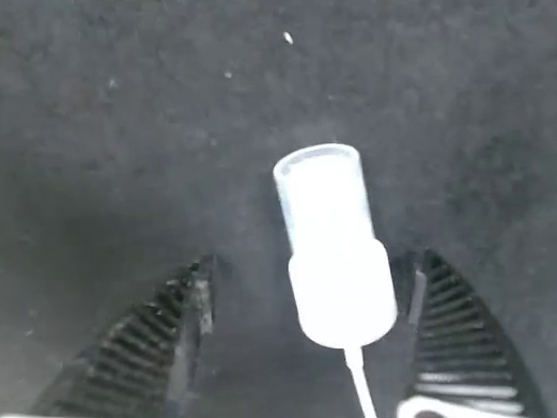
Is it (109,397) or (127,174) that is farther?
(127,174)

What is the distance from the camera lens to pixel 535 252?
134mm

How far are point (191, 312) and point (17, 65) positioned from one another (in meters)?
0.064

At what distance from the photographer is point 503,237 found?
0.428 ft

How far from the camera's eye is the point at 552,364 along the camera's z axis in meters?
0.156

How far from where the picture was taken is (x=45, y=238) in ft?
0.392

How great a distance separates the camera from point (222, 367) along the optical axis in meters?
0.147

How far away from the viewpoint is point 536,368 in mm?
157

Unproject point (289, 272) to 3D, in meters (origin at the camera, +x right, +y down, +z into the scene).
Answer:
(0.003, 0.017, 0.130)

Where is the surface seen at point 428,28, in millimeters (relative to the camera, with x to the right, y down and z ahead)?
(31, -38, 102)

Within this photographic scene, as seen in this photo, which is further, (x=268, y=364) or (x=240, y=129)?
(x=268, y=364)

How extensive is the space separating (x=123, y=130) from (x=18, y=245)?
0.137ft

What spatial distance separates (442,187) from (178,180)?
65mm

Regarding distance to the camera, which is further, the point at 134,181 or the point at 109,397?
the point at 134,181

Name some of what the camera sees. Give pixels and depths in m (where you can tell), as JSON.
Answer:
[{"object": "tube", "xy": [367, 404]}, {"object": "tabletop", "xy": [87, 83], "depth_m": 0.102}]

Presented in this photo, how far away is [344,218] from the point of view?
113mm

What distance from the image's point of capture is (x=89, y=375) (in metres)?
0.088

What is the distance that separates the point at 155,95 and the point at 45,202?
0.038m
